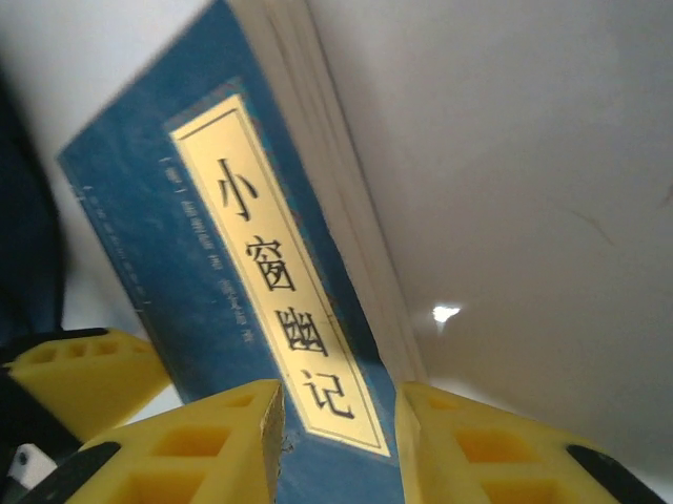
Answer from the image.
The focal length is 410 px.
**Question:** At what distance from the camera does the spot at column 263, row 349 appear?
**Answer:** Approximately 115 millimetres.

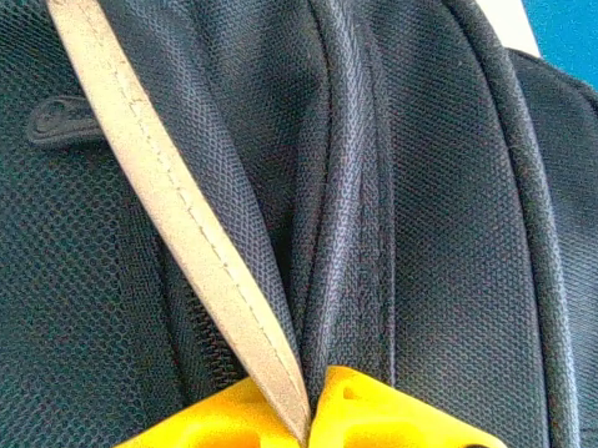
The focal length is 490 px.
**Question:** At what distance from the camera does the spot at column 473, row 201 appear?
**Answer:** Approximately 104 millimetres.

